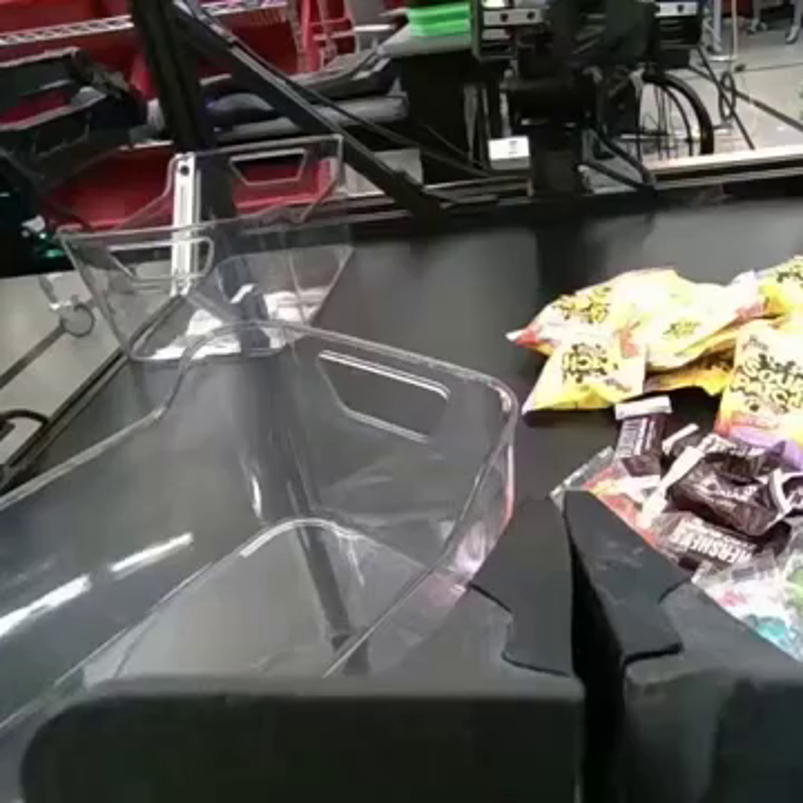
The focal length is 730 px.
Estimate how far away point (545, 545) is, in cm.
8.7
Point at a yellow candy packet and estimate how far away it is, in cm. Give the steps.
Position in the image: (589, 313)
Edges: (514, 341), (686, 280)
Size in the image = sqrt((686 - 514)**2 + (341 - 280)**2) = 182 px
Actual size ~ 12.2 cm
Distance from the camera = focal length * actual size / size in the image = 730 * 12.2 / 182 = 48.9 cm
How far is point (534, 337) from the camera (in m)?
0.470
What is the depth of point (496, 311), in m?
0.557
